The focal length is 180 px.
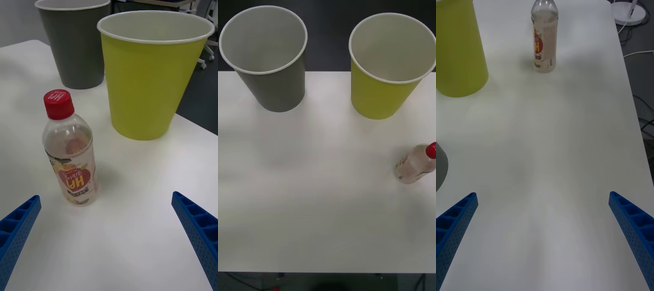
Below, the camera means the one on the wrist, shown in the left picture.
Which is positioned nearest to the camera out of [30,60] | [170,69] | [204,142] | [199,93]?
[170,69]

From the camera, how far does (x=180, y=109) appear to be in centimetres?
175.2

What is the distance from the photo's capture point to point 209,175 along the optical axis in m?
0.372

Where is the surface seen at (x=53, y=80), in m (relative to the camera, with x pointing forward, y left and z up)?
(0.666, 0.200, 0.250)

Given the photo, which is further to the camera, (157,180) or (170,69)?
(157,180)

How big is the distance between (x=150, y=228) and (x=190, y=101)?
189.2 cm

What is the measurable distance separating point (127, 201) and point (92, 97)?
37.2cm

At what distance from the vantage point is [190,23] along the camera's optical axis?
35.3 centimetres

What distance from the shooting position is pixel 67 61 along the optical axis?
544mm

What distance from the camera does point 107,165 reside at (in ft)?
1.293

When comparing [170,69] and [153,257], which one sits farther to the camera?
[170,69]

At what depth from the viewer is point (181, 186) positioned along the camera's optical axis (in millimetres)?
356

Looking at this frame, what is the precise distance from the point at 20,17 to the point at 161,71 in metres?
1.997

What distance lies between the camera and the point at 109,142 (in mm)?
442

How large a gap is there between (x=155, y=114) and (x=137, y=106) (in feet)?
0.142

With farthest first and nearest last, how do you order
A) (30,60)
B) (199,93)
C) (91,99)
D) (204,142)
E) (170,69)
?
(199,93), (30,60), (91,99), (204,142), (170,69)

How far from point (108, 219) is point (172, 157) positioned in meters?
0.201

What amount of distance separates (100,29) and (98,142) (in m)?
0.237

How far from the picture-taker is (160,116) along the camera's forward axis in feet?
1.271

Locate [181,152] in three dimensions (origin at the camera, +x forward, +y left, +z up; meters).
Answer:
(0.415, -0.172, -0.014)

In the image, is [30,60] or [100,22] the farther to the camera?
[30,60]

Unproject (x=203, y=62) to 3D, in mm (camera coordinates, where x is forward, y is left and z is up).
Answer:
(2442, -1328, 1161)

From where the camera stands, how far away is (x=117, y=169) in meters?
0.388
